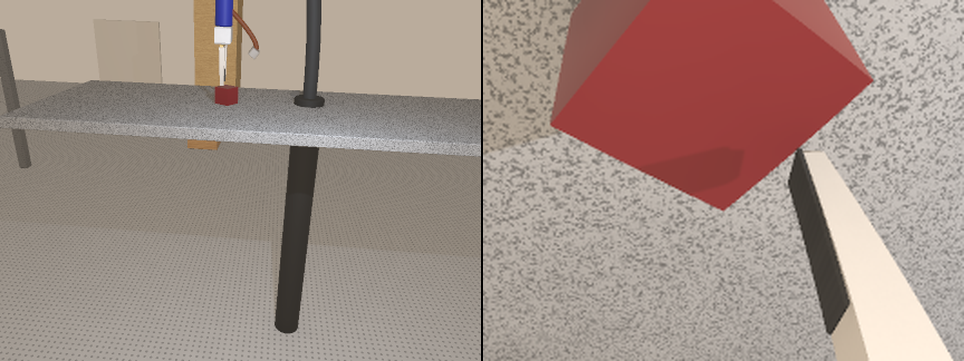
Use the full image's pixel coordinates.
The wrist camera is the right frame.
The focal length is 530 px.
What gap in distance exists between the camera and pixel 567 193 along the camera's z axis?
189 millimetres

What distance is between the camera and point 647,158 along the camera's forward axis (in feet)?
0.377

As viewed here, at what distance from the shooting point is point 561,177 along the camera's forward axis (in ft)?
0.600

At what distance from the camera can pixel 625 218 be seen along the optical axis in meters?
0.203

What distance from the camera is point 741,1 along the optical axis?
9.0cm

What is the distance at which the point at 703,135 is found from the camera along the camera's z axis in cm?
11.2

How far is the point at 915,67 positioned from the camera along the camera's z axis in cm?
16.9
